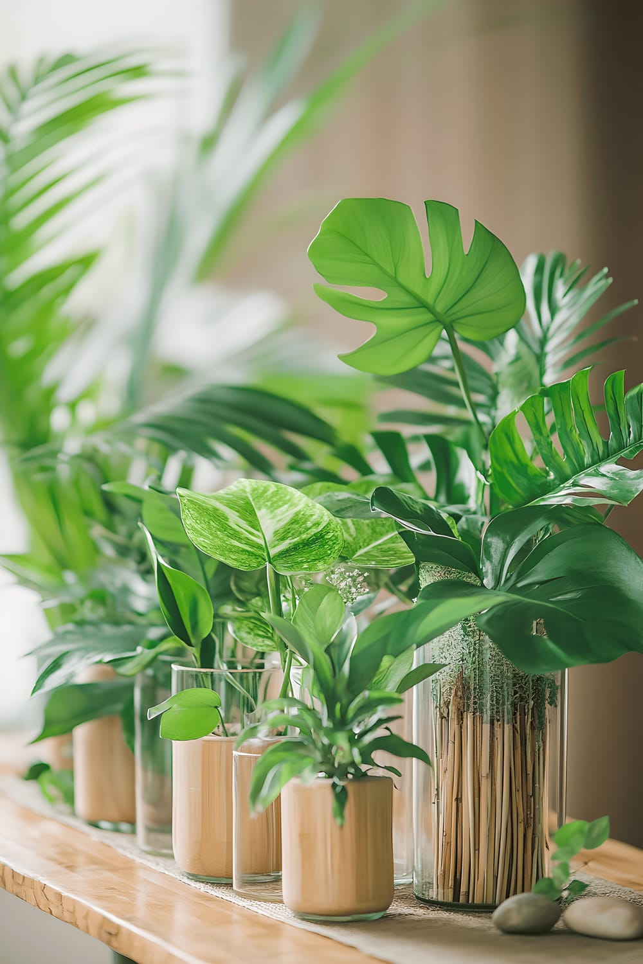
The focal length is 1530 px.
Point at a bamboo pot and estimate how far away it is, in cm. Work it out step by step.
Location: (103, 767)
Opposite edges: (94, 667), (109, 827)
Size in the image = sqrt((109 - 94)**2 + (827 - 667)**2) = 161 px
Physical size ~ 14.5 cm
Depth = focal length * physical size / size in the image = 1530 * 14.5 / 161 = 137.8 cm
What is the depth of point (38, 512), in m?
1.716
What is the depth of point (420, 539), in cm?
108.9
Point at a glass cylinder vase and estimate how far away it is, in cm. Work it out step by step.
Location: (486, 770)
Opposite edges: (471, 580), (486, 909)
Size in the image = sqrt((486 - 471)**2 + (909 - 580)**2) = 329 px
Physical size ~ 23.7 cm
Depth = focal length * physical size / size in the image = 1530 * 23.7 / 329 = 110.2 cm
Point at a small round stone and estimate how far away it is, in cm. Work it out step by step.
Location: (526, 914)
Opposite edges: (492, 918), (559, 911)
Size in the image = sqrt((559 - 492)**2 + (918 - 911)**2) = 67 px
Physical size ~ 4.7 cm
Depth = focal length * physical size / size in the image = 1530 * 4.7 / 67 = 107.3 cm
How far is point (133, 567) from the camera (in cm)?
146.8
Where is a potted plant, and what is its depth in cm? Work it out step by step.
Location: (219, 670)
Opposite edges: (184, 869), (265, 482)
Size in the image = sqrt((265 - 184)**2 + (869 - 482)**2) = 395 px
Physical size ~ 30.3 cm
Depth = focal length * physical size / size in the image = 1530 * 30.3 / 395 = 117.4 cm
